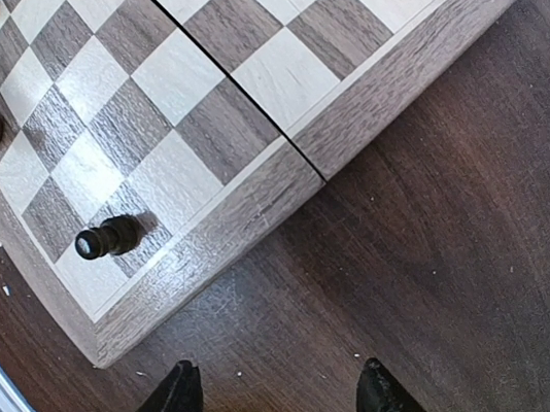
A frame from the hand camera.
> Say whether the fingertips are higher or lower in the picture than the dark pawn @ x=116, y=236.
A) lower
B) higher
A)
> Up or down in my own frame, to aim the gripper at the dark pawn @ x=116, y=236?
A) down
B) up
B)
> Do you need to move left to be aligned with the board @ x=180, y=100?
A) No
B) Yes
B)
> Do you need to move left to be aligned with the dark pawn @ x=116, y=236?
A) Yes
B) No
A)
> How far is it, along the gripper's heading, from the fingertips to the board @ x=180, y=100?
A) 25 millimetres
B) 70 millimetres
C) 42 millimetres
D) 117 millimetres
B)
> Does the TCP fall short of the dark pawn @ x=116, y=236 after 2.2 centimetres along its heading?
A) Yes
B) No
A)
